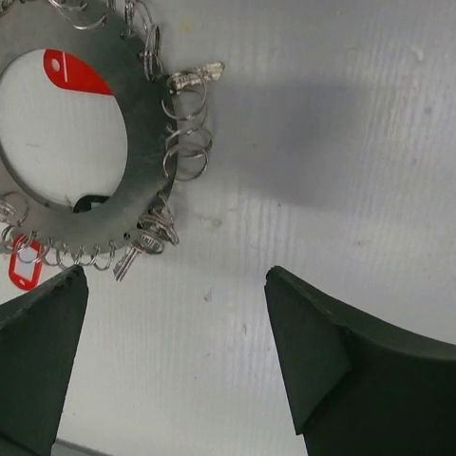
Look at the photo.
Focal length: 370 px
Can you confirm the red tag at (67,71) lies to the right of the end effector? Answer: No.
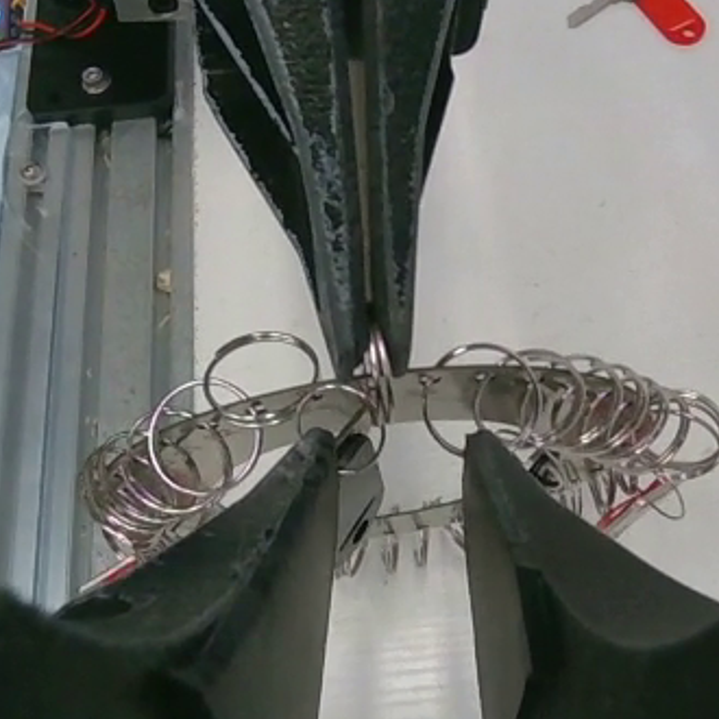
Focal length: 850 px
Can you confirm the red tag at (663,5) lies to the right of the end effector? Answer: Yes.
